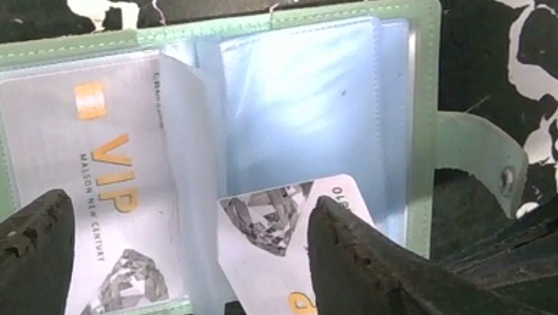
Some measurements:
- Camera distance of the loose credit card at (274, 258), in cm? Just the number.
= 19
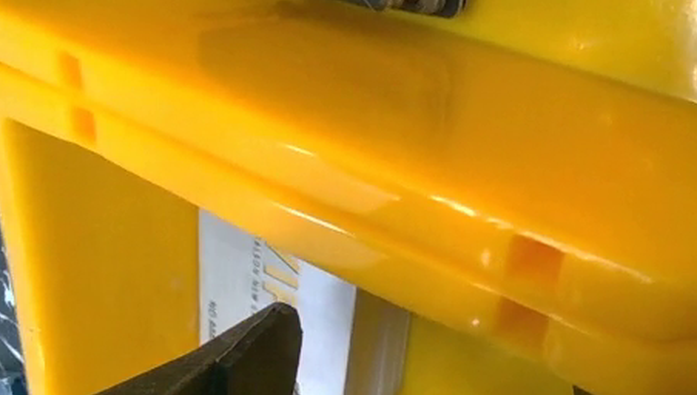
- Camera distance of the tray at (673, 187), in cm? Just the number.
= 9
